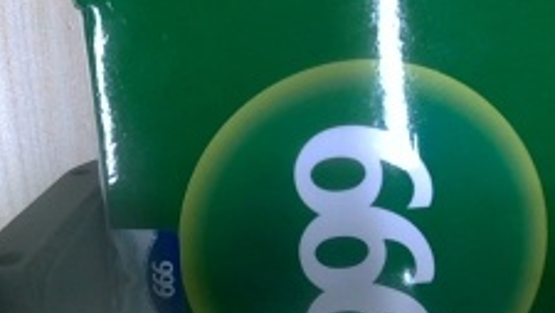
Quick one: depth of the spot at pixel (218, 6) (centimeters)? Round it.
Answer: 7 cm
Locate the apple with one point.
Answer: not visible
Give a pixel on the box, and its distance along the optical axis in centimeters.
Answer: (356, 225), 8 cm
